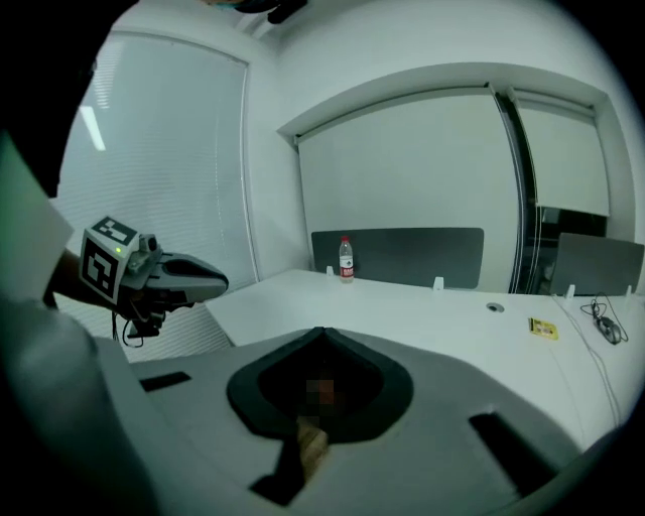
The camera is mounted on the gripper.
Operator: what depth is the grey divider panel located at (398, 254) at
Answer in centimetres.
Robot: Roughly 61.7 centimetres from the viewpoint.
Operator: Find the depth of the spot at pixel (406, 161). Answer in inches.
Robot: Roughly 26.7 inches from the viewpoint.
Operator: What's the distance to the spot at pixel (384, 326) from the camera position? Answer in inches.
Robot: Its depth is about 17.1 inches.
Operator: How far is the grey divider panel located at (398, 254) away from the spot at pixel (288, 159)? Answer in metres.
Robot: Roughly 1.055 metres in a straight line.
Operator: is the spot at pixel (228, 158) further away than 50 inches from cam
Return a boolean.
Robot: false
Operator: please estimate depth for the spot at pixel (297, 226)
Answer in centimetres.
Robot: Depth: 116.1 centimetres.
